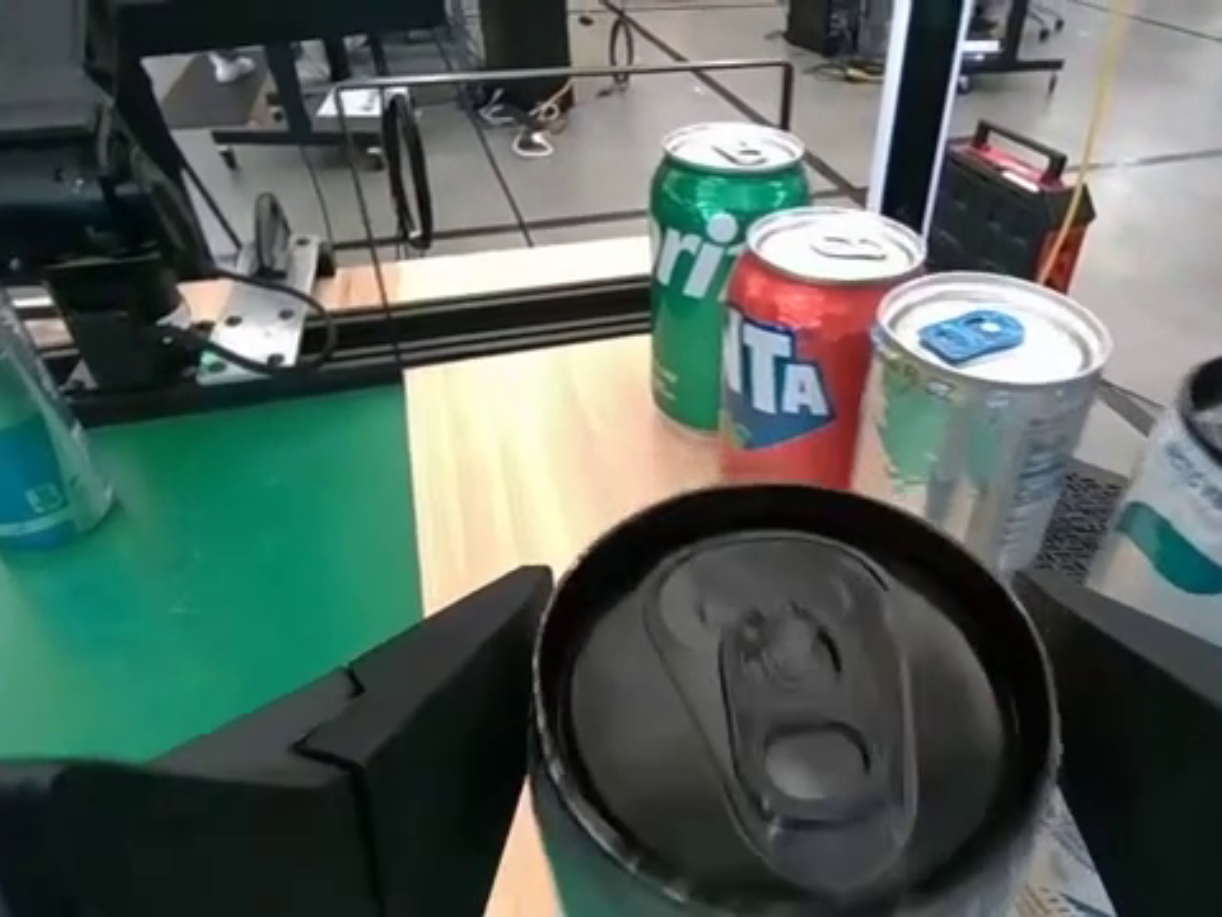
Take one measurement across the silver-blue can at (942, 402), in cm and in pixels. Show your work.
True size ≈ 4.8 cm
Opposite edges: (872, 376), (1073, 450)
Size in pixels = √((1073 - 872)² + (450 - 376)²) = 214 px
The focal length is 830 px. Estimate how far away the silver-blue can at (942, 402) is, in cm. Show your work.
Distance from the camera = focal length · true size / size in pixels = 830 · 4.8 / 214 = 18.6 cm
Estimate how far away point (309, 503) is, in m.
0.398
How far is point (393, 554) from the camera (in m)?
0.375
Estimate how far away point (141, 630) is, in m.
0.335
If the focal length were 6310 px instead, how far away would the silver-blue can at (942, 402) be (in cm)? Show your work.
Distance from the camera = focal length · true size / size in pixels = 6310 · 4.8 / 214 = 141.5 cm
